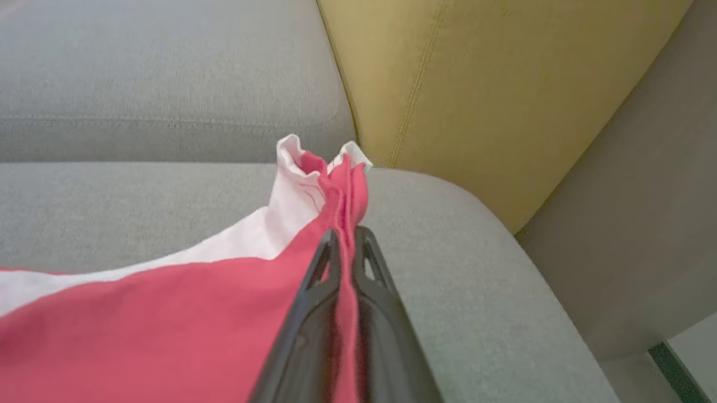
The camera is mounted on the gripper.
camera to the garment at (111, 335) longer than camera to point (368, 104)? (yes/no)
no
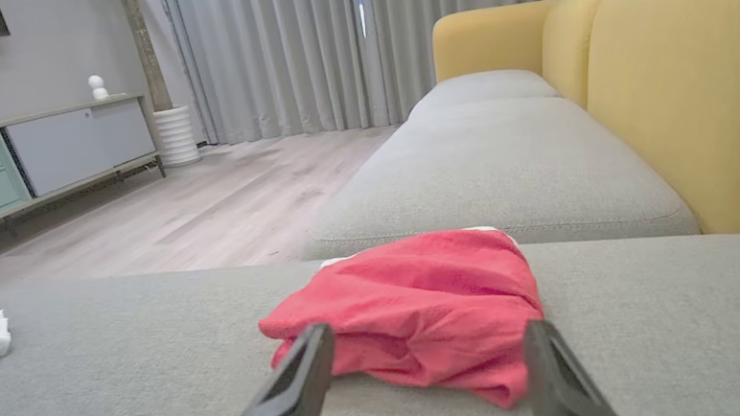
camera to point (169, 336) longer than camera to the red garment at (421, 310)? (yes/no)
yes
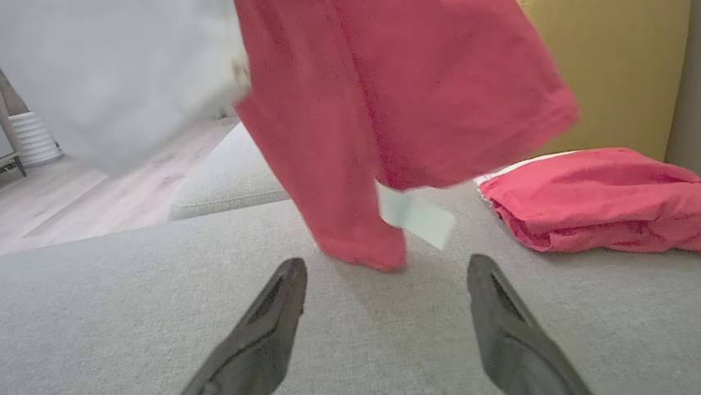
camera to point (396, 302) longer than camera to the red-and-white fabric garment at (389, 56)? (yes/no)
yes
